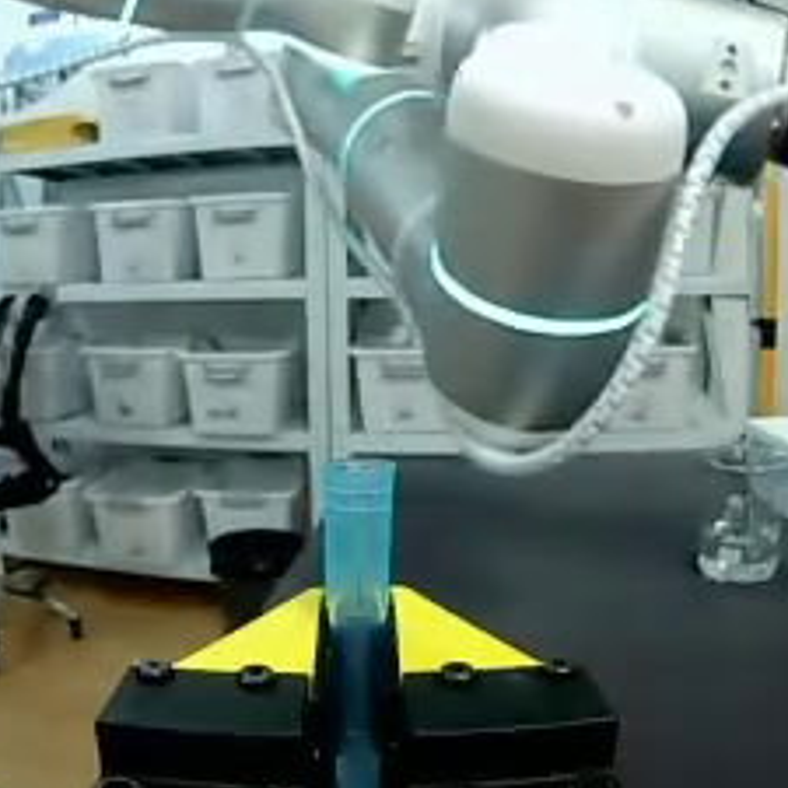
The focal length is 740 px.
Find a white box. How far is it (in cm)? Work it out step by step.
Position in the image: (250, 229)
Endpoints: (197, 236), (299, 236)
Size in pixels = 299 - 197 = 102 px
Actual size: about 29.0 cm
Distance from the camera = focal length * actual size / size in pixels = 740 * 29.0 / 102 = 210.4 cm
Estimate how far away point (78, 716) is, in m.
1.429
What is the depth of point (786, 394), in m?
2.196
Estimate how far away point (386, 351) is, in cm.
194.0
